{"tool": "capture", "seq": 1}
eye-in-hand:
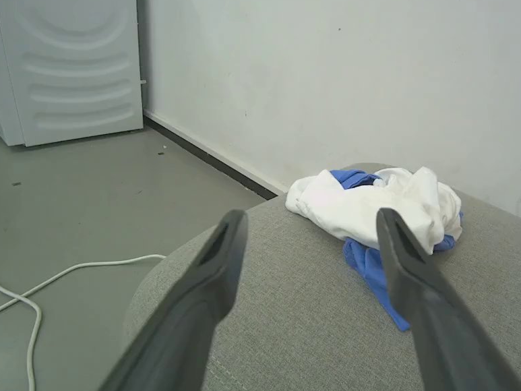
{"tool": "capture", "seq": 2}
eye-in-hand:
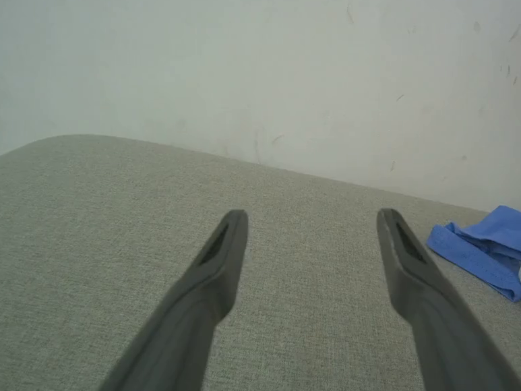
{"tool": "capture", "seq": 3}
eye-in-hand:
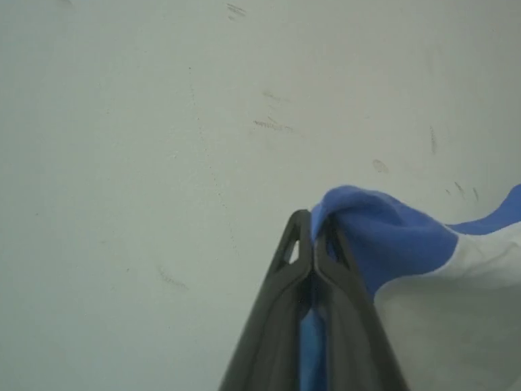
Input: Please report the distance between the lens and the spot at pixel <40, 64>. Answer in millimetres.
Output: About 245 mm.
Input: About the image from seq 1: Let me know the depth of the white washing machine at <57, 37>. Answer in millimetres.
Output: About 1208 mm.
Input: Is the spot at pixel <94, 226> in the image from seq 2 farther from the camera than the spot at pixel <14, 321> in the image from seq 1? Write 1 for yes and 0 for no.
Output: 0
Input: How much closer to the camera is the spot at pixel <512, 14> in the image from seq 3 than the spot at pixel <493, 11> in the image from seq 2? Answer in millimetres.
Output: 161 mm.
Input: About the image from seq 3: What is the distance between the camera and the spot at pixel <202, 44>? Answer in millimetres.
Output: About 251 mm.
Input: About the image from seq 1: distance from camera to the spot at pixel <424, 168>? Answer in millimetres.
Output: About 330 mm.
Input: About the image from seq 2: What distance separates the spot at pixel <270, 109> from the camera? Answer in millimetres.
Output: About 587 mm.
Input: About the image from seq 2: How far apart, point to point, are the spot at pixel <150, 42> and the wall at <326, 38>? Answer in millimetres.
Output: About 292 mm.
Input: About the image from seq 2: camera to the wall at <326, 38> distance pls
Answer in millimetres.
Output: About 506 mm.
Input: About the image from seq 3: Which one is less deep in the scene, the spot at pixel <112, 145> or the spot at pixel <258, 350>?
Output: The spot at pixel <258, 350>.
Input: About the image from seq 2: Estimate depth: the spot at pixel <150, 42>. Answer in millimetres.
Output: About 571 mm.
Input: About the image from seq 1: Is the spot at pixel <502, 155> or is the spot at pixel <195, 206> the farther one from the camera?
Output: The spot at pixel <195, 206>.
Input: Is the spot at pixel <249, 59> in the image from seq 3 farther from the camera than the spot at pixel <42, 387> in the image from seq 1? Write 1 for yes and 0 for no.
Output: 0
